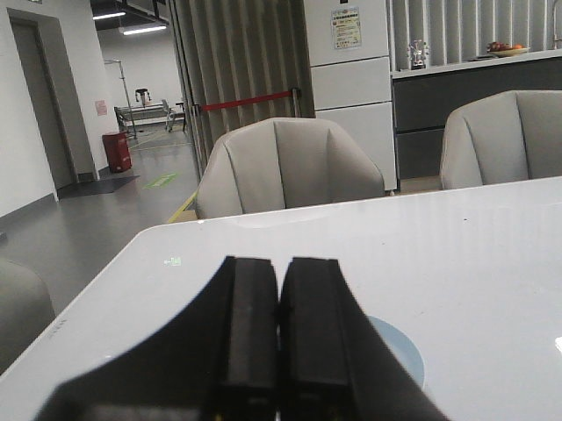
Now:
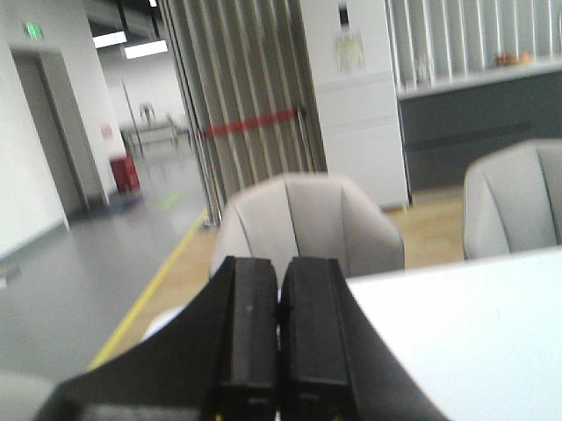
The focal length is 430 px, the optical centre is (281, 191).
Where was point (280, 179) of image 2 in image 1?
[269, 120]
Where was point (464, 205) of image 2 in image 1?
[444, 147]
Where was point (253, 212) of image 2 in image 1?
[241, 148]
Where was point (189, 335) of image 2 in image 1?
on the gripper
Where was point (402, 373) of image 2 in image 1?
on the gripper
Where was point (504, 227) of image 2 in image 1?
[480, 166]
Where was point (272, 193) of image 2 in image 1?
[261, 131]
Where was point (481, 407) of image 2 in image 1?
[440, 272]
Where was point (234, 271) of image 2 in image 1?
on the gripper
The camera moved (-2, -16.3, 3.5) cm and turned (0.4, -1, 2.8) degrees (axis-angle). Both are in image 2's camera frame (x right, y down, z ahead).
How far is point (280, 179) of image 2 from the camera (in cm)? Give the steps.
In image 1: (269, 120)
Lens distortion: small
Corrected for the turn = (269, 120) rotated by (-0.4, 1, -2.8) degrees = (273, 124)
Shift in y = 124 − 179 = -55 px
Pixels from centre = 124 − 191 = -67 px
Depth = (focal length × move down − pixels from centre × move ahead) ÷ shift = (430 × (-16.3) − (-67) × 3.5) ÷ (-55) = (-7009 − (-234.5)) ÷ (-55) = -6774.5 ÷ (-55) = 123.2 cm
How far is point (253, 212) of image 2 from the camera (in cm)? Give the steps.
In image 1: (241, 148)
Lens distortion: small
Corrected for the turn = (241, 148) rotated by (-0.4, 1, -2.8) degrees = (247, 153)
Shift in y = 153 − 212 = -59 px
Pixels from centre = 153 − 191 = -38 px
Depth = (focal length × move down − pixels from centre × move ahead) ÷ shift = (430 × (-16.3) − (-38) × 3.5) ÷ (-59) = (-7009 − (-133)) ÷ (-59) = -6876 ÷ (-59) = 116.5 cm
